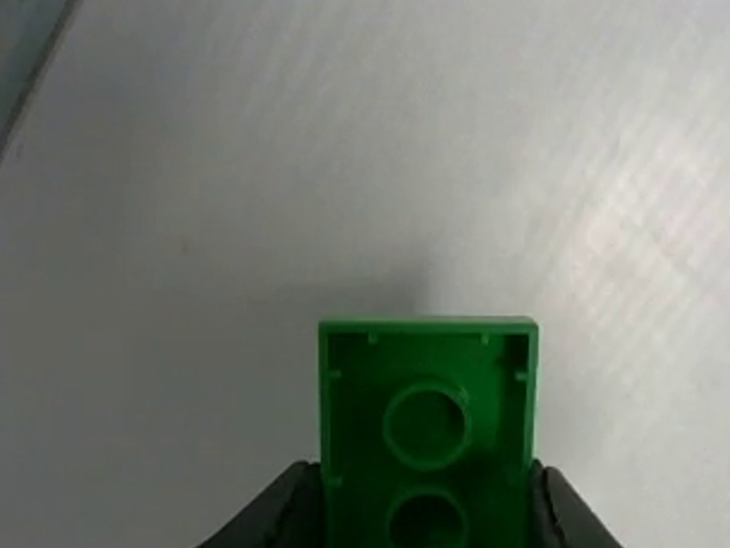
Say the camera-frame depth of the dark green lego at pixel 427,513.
Maybe 13.9 cm.
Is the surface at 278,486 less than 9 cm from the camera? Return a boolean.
false
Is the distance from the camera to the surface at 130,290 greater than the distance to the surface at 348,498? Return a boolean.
true
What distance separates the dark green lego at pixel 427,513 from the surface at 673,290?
Roughly 8.0 cm in a straight line.
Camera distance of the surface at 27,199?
Roughly 18.8 cm.
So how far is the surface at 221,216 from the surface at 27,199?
Close to 3.6 cm.
